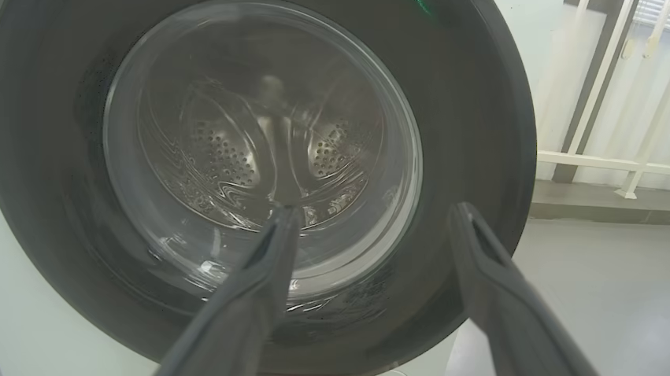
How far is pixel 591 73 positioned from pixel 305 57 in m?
1.444

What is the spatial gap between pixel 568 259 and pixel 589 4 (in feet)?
3.026

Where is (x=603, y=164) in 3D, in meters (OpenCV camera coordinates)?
(1.146, -0.098, 1.515)

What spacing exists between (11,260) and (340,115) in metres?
0.384

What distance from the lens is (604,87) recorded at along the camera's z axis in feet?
4.625

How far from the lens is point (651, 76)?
139.3 centimetres

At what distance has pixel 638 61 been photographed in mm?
1369

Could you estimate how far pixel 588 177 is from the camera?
1.591 m

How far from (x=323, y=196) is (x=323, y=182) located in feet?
0.055

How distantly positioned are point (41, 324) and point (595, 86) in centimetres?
173.3

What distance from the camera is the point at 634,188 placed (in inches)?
61.23

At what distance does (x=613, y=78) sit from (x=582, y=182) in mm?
464

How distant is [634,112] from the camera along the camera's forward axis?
145.6 centimetres

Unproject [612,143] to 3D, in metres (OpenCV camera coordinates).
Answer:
(1.189, -0.189, 1.510)

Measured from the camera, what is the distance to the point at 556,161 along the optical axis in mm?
1506

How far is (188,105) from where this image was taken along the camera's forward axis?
41.9 centimetres

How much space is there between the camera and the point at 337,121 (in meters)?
0.441

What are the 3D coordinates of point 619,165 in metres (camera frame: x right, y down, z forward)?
(1.229, -0.095, 1.525)
